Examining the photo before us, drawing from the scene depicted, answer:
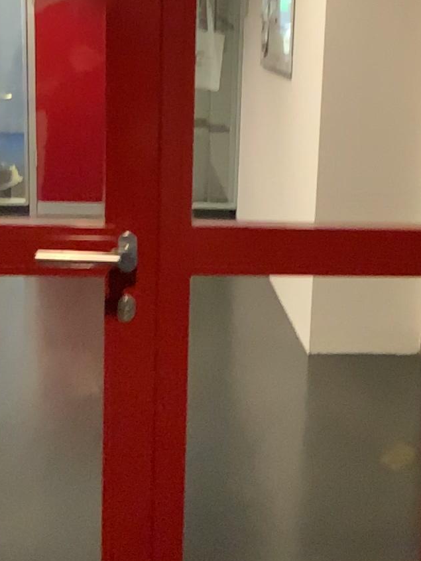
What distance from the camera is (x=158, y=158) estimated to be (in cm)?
181

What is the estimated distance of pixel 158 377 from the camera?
6.24 ft

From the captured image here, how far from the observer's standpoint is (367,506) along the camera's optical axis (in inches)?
129

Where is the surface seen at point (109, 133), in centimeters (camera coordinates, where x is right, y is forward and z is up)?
(-17, 181, 25)

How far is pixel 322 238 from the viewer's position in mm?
1947

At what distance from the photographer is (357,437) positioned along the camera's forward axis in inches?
150

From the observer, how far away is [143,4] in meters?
1.74

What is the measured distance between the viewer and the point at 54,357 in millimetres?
4554

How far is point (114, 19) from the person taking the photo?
5.79 ft

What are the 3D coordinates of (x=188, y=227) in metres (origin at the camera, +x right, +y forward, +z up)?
(-0.04, 1.87, 0.09)

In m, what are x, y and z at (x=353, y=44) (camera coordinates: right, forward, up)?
(0.61, 4.48, 1.01)

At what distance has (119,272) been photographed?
6.12ft
